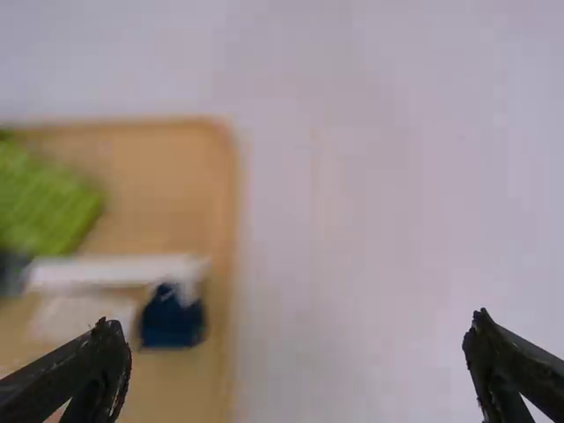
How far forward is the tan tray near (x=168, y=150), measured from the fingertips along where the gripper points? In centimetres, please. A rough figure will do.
19 cm

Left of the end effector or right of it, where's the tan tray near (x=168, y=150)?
Left

